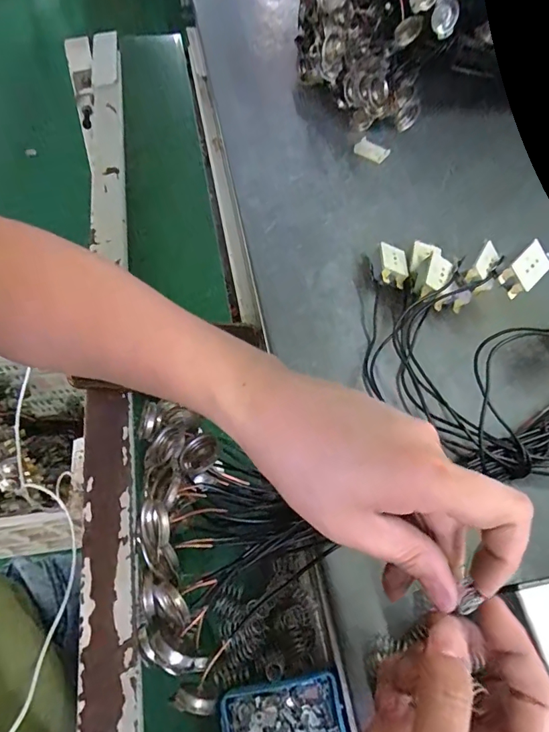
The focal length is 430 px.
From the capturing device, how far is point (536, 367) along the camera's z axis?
1.252 ft

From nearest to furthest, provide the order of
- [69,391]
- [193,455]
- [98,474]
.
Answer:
[193,455]
[98,474]
[69,391]

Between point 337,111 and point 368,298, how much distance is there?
0.328 meters

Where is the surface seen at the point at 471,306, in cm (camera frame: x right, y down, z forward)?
(18.8, -5.7, 41.4)

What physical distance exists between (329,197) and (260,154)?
107 mm

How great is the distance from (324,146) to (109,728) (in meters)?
0.586

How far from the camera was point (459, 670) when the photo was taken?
173 millimetres

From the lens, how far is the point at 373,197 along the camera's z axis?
1.617 ft

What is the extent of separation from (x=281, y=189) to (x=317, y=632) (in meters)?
0.420

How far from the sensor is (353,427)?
7.79 inches

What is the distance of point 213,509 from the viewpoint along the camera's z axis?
0.927 feet

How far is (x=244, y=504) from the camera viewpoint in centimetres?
28.4

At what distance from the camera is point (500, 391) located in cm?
37.0

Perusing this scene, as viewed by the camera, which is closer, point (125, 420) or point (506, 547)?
point (506, 547)

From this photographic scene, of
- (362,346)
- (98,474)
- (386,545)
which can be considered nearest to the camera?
(386,545)

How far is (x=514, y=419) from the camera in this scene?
36.1 centimetres

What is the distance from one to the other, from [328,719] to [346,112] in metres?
0.642

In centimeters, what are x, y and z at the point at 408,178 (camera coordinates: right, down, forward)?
(16.1, -22.5, 52.1)

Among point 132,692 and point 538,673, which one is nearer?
point 538,673

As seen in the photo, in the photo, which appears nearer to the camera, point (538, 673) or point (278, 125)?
point (538, 673)

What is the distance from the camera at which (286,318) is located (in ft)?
1.297

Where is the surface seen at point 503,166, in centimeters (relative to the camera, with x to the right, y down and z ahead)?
(28.8, -25.2, 54.7)

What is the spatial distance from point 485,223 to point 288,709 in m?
0.501
